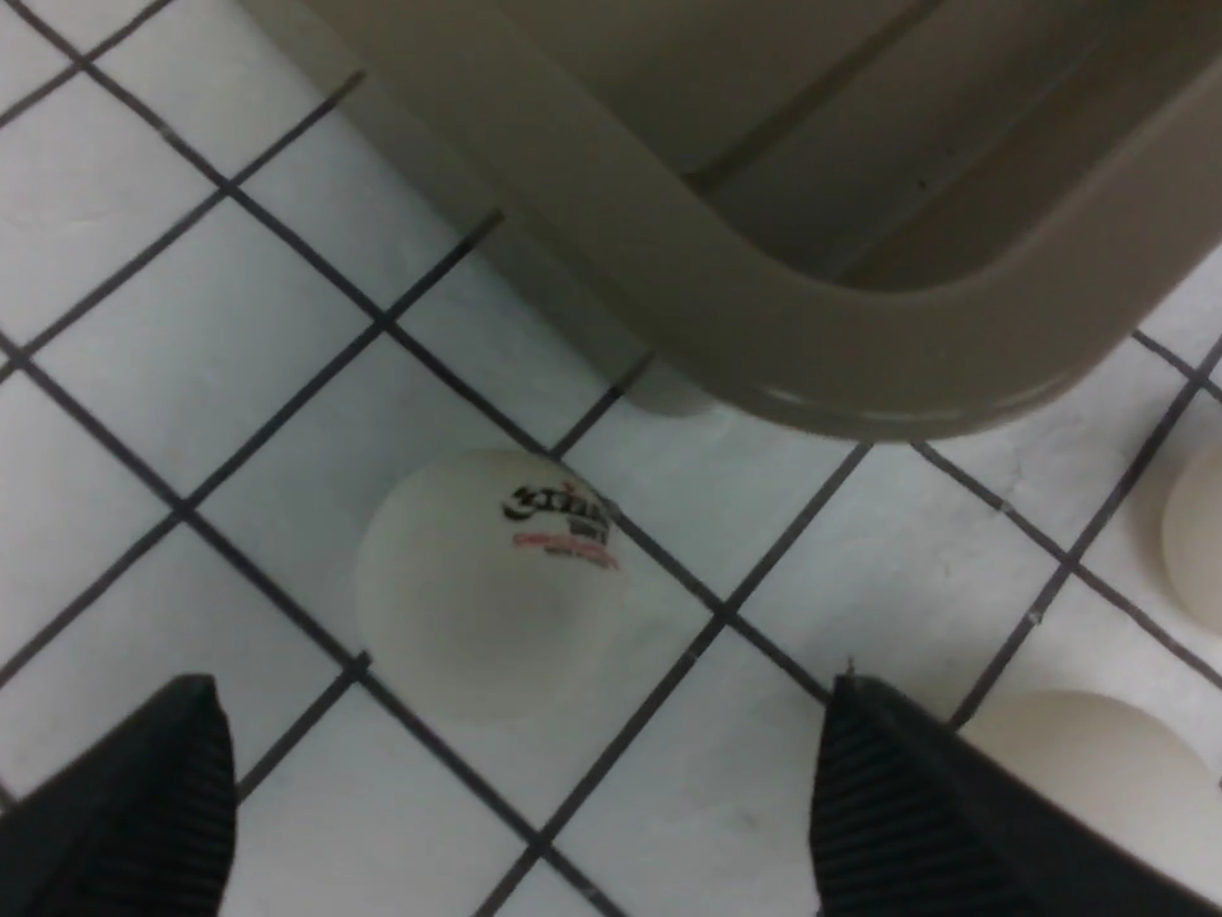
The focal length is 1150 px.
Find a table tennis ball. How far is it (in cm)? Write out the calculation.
Location: (488, 571)
Edge pixels: (460, 455), (515, 715)
Size in the image = √((515 - 460)² + (715 - 455)²) = 266 px
Real size ≈ 3.9 cm
Distance = focal length · real size / size in the image = 1150 · 3.9 / 266 = 16.9 cm
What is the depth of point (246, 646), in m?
0.191
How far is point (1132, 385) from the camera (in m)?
0.224
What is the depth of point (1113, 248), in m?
0.125
